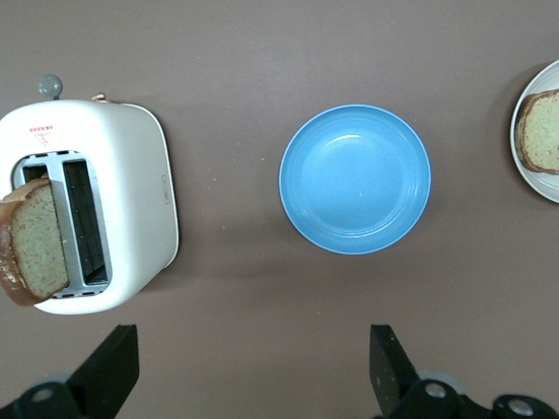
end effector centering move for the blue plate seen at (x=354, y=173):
right 11 centimetres and up 4 centimetres
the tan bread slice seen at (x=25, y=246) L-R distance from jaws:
left 21 centimetres
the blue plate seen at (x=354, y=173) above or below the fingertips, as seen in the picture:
above
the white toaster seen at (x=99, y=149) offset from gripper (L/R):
left 17 centimetres
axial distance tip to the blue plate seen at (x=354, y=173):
38 centimetres
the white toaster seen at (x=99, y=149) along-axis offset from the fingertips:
23 centimetres
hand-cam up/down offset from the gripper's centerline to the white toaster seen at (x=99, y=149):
up 8 centimetres
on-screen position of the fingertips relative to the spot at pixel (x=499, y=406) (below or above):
above
